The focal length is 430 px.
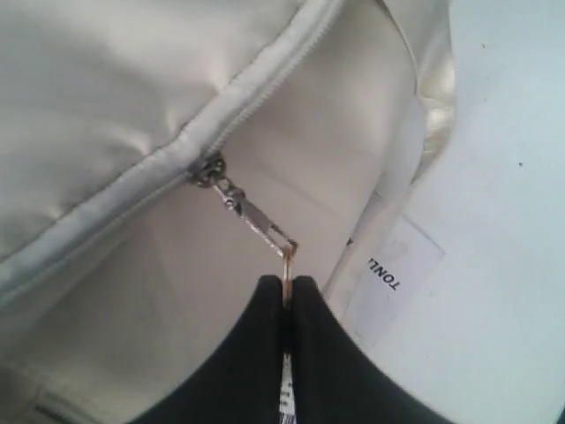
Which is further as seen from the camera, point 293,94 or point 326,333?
point 293,94

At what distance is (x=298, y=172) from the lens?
9.66 inches

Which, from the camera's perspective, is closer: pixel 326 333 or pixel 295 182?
pixel 326 333

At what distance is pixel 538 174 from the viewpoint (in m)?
0.27

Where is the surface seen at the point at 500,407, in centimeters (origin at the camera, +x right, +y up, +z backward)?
(11.2, -10.9, -22.3)

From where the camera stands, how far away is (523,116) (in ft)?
0.91

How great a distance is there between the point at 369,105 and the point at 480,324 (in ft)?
0.45

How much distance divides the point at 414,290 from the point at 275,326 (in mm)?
164

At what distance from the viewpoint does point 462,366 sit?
0.23m

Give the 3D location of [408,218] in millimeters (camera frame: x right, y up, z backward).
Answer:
(72, -15, -247)

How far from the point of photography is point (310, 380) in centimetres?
7.2

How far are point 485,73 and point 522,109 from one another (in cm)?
3.2

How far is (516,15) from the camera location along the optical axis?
0.30 m

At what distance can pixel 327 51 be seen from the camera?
0.853ft

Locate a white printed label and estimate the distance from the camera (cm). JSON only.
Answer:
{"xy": [393, 274], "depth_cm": 23.6}

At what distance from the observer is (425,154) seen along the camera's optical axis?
0.850ft

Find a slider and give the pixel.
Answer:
(210, 169)

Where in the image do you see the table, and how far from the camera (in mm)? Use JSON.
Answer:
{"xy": [511, 176], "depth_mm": 263}

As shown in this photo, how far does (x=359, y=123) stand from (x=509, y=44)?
12.6 centimetres
